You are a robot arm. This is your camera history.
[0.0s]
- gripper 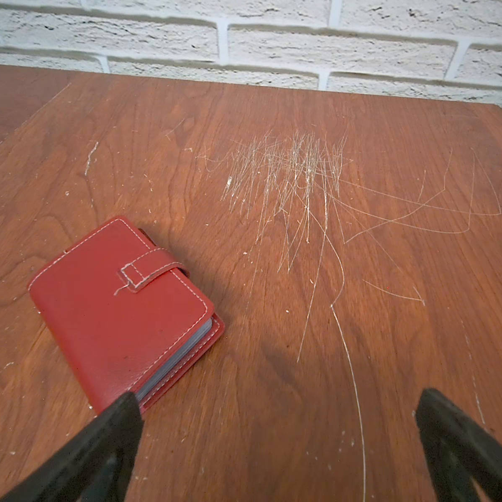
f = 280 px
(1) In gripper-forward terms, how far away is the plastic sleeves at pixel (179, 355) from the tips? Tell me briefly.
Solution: Around 5.1 cm to go.
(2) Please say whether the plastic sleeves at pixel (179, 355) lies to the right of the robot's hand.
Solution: No.
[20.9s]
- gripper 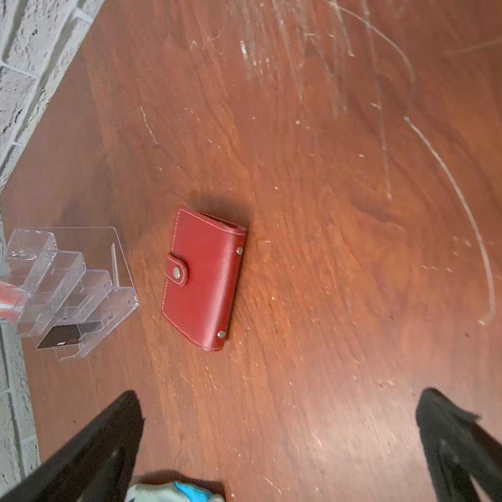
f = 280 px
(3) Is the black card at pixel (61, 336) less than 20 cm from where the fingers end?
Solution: No.
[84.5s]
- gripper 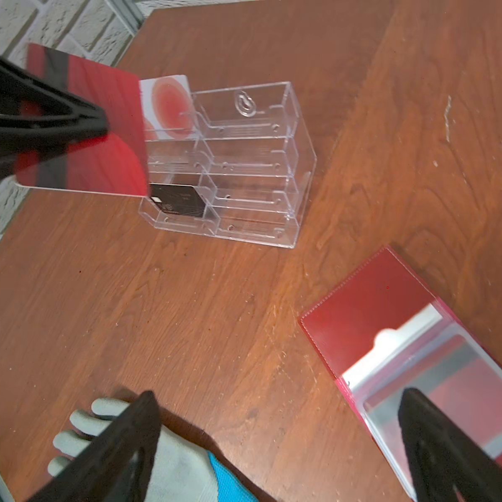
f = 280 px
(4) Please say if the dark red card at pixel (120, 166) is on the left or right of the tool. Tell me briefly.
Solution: I'm going with left.
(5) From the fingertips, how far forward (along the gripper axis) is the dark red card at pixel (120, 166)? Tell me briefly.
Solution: It's 8.7 cm.
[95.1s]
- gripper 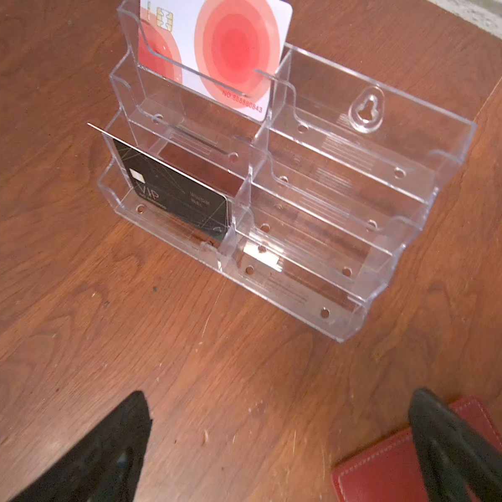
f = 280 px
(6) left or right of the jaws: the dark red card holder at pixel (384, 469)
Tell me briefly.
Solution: Right for the dark red card holder at pixel (384, 469).
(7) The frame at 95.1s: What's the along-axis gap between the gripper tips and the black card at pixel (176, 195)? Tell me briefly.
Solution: Estimated 13.0 cm.
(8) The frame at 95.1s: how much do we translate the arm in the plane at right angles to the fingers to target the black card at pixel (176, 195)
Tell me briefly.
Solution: Correction is 6.9 cm left and 2.8 cm up.
